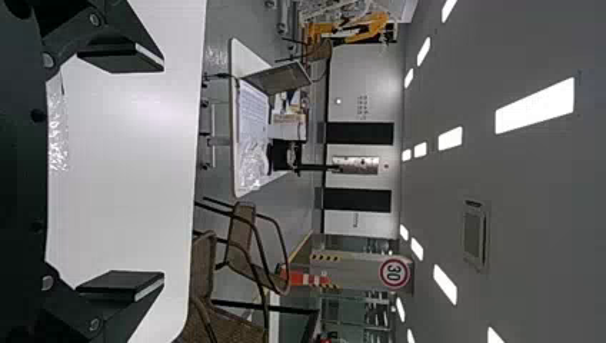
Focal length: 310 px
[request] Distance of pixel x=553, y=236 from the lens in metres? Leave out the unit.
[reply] 2.37
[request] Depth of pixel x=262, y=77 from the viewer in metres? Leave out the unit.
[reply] 1.20
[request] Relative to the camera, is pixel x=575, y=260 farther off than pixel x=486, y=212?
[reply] No.
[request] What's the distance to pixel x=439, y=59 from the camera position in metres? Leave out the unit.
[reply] 6.06
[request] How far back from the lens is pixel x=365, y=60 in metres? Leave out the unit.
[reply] 9.85
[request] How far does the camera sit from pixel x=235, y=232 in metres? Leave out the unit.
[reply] 1.90
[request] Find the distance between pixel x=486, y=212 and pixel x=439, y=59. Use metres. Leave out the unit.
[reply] 3.67
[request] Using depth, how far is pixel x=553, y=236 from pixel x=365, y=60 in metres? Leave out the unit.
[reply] 8.49
